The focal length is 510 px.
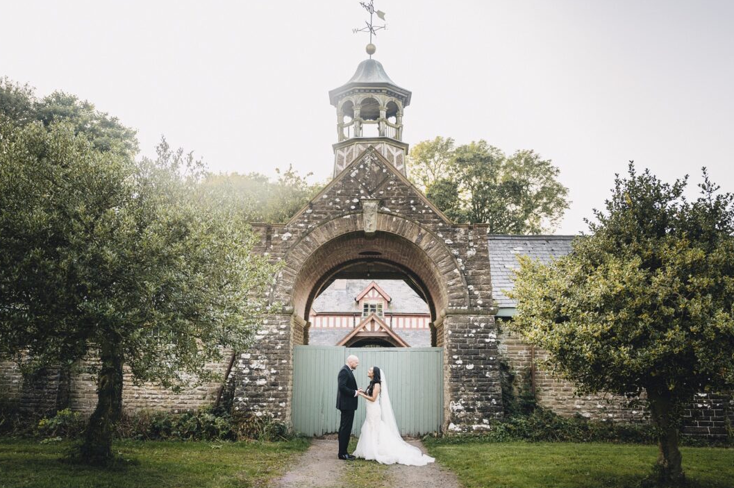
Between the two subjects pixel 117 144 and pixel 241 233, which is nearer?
pixel 241 233

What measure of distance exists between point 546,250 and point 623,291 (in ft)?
33.1

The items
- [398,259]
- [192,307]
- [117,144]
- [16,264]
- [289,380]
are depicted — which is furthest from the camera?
[117,144]

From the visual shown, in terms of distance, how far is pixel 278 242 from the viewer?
13.3 metres

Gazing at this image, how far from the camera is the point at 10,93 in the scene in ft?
69.6

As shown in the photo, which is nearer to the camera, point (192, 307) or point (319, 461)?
point (192, 307)

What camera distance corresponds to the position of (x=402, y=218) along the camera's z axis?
13479mm

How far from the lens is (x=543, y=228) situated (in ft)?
108

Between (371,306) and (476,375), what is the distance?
19.1 meters

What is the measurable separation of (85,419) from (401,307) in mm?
21233

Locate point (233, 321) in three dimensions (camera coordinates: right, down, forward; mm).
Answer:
(-2161, 1261, 8382)

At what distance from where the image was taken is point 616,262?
780 centimetres

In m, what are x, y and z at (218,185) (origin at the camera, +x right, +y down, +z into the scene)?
(-2.92, -1.15, 10.16)

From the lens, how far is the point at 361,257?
52.2 feet

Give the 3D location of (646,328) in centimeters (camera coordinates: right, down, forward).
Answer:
(401, 121, 734)

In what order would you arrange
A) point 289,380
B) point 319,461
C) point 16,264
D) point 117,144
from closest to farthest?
1. point 16,264
2. point 319,461
3. point 289,380
4. point 117,144

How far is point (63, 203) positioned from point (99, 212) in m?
0.50

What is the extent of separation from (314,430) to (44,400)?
673cm

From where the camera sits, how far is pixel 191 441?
11.5 meters

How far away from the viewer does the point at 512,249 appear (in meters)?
17.1

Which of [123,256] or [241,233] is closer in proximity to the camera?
[123,256]

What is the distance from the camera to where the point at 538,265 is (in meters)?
9.21

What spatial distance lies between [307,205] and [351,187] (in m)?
1.26
